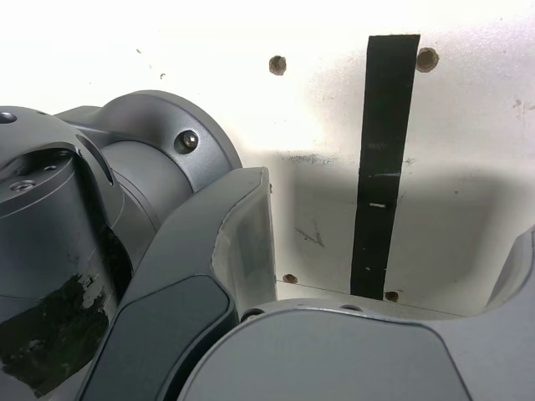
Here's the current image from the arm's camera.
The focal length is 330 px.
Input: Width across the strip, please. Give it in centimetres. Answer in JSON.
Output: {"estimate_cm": 2.0}
